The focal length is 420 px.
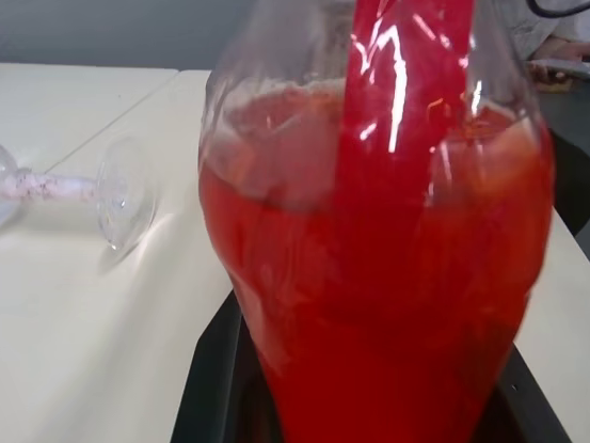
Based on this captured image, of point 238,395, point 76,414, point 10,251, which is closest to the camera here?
point 238,395

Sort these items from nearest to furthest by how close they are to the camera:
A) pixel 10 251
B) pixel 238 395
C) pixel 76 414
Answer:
pixel 238 395
pixel 76 414
pixel 10 251

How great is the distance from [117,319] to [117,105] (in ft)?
1.087

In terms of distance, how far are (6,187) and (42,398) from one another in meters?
0.133

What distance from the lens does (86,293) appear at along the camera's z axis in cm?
23.5

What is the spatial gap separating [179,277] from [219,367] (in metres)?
0.191

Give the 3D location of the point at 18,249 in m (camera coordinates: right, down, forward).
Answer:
(-0.173, 0.017, 0.264)

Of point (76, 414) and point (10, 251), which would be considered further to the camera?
point (10, 251)

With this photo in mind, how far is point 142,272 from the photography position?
248 mm

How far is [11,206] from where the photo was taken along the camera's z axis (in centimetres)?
27.6

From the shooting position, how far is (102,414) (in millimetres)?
176

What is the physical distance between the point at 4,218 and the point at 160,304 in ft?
0.461

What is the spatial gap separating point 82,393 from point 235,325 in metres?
0.154

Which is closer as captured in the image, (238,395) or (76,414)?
(238,395)

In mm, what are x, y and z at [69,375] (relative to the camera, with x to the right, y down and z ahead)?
(-102, 70, 192)

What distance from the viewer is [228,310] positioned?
0.072 metres

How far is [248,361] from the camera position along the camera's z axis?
0.064 meters

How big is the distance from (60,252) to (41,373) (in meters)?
0.091

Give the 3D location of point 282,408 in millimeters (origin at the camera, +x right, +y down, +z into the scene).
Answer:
(-2, 28, 63)

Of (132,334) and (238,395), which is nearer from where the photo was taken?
(238,395)

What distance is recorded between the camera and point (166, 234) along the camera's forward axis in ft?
0.912

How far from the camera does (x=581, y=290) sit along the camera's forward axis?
0.235 m

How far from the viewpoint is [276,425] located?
0.209ft
